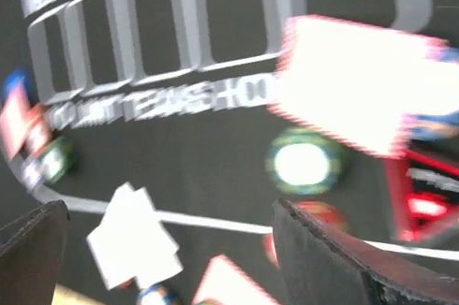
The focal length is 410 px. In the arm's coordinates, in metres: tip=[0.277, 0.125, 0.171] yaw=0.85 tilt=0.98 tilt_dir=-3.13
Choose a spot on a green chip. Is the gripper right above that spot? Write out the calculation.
Green chip: at (304, 155)
Where the gripper would land: (334, 177)
Gap right in the image ≈ -0.016 m
Gap up in the image ≈ 0.012 m
Image right, in the arm's axes = (cos(yaw), sin(yaw)) = (cos(0.85), sin(0.85)) = (0.660, 0.751)
Image up, in the arm's axes = (-sin(yaw), cos(yaw)) = (-0.751, 0.660)
Move = gap right × image right + gap up × image up = -0.016 × (0.660, 0.751) + 0.012 × (-0.751, 0.660) = (-0.020, -0.004) m
New position = tip + move = (0.277, 0.125) + (-0.020, -0.004) = (0.257, 0.121) m
Length of the move = √((-0.020)² + (-0.004)²) = 0.02040 m
Lined up (within 0.02 m)? 0.02040 ≥ 0.02, so no
